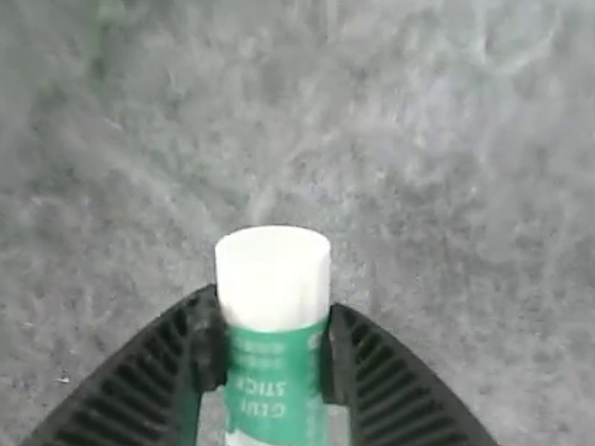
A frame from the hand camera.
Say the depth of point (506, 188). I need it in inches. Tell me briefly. Close to 7.9 inches.
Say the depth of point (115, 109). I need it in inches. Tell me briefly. Close to 7.7 inches.
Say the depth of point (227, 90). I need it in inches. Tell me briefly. Close to 7.6 inches.
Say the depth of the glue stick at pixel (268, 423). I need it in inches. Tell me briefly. Close to 4.9 inches.
